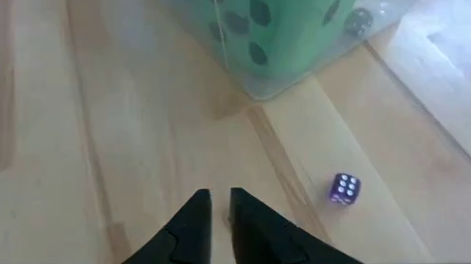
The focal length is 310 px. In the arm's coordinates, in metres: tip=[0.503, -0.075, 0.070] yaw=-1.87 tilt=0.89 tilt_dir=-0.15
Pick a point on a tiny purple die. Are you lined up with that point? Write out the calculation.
Tiny purple die: pixel (345, 189)
Spot straight below the gripper: (238, 249)
Error right in the image ≈ 0.060 m
Error up in the image ≈ 0.027 m
Image right, in the arm's axes = (cos(yaw), sin(yaw)) = (cos(-1.87), sin(-1.87)) = (-0.295, -0.956)
Image up, in the arm's axes = (-sin(yaw), cos(yaw)) = (0.956, -0.295)
Move = error right × image right + error up × image up = 0.060 × (-0.295, -0.956) + 0.027 × (0.956, -0.295) = (0.008, -0.065) m
Target = tip + move = (0.503, -0.075) + (0.008, -0.065) = (0.511, -0.140) m
Length of the move = √(0.008² + (-0.065)²) = 0.065 m
Lined up (within 0.02 m)? 0.065 ≥ 0.02, so no
